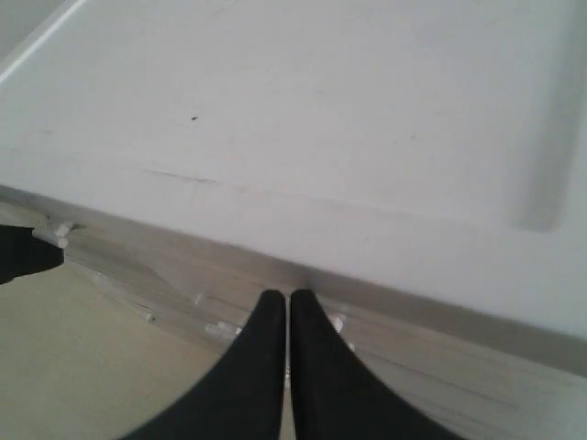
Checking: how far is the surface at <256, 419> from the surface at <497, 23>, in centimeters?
14.4 centimeters or so.
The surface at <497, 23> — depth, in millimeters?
Looks like 150 millimeters.
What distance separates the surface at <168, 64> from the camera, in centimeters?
I'd say 22.6 centimeters.
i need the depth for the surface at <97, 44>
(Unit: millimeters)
That's 278 millimeters.
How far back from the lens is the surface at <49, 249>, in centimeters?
Depth: 27.1 centimeters.
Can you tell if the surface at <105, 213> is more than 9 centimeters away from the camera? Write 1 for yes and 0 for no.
1
